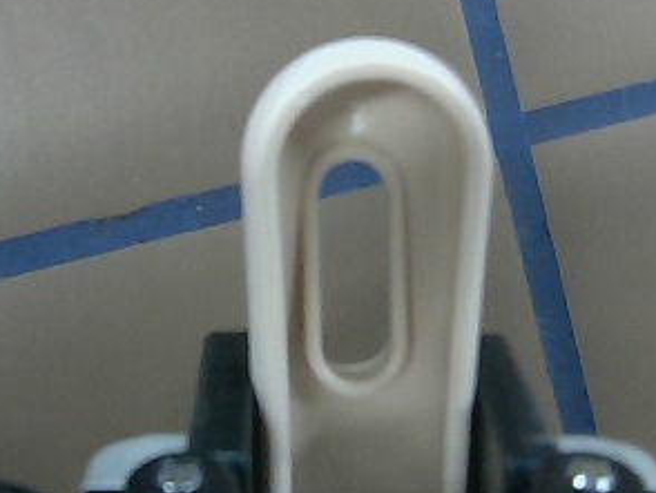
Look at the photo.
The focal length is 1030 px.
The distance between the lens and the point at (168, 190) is 27.1cm.
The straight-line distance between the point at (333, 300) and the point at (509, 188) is 5.8cm.
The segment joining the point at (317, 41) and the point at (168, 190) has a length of 5.7cm.
